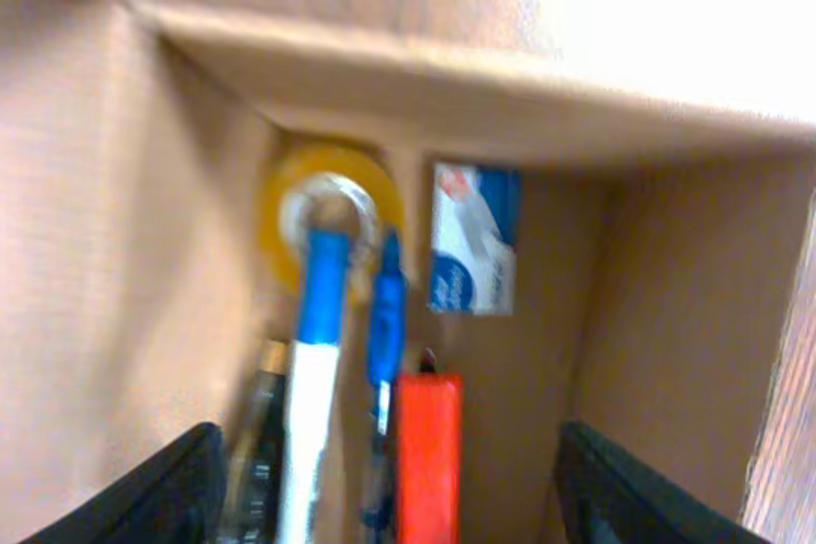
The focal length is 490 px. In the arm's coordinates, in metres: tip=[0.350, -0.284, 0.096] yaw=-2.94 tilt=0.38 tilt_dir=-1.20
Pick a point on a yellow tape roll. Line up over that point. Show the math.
Yellow tape roll: pixel (310, 160)
Where the gripper would land: (411, 337)
Gap right in the picture ~ -0.036 m
Gap up in the picture ~ 0.067 m
Picture right, in the arm's axes = (cos(yaw), sin(yaw)) = (cos(-2.94), sin(-2.94)) = (-0.980, -0.200)
Picture up, in the arm's axes = (-sin(yaw), cos(yaw)) = (0.200, -0.980)
Move = gap right * picture right + gap up * picture up = -0.036 * (-0.980, -0.200) + 0.067 * (0.200, -0.980) = (0.049, -0.058) m
Goal = tip + move = (0.350, -0.284) + (0.049, -0.058) = (0.399, -0.342) m
Distance to move = sqrt(0.049**2 + (-0.058)**2) = 0.076 m
Lined up to begin with (within 0.02 m)? 0.076 >= 0.02, so no
